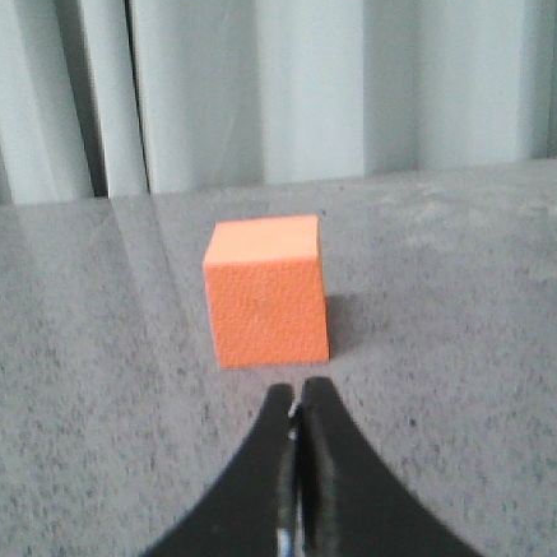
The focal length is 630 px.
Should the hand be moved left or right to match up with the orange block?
left
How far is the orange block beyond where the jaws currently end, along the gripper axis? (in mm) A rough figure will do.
191
